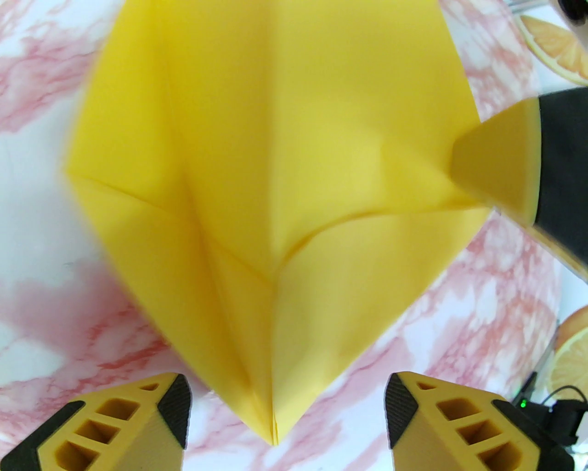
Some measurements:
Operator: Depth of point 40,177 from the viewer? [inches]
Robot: around 3.0 inches
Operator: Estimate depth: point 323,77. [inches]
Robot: around 3.3 inches
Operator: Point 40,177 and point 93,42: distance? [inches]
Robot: around 2.2 inches
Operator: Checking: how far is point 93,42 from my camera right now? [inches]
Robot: around 3.2 inches
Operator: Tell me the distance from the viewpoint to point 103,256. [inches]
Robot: around 3.5 inches
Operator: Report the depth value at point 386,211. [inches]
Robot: around 3.8 inches
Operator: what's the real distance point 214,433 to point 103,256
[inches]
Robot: around 3.3 inches
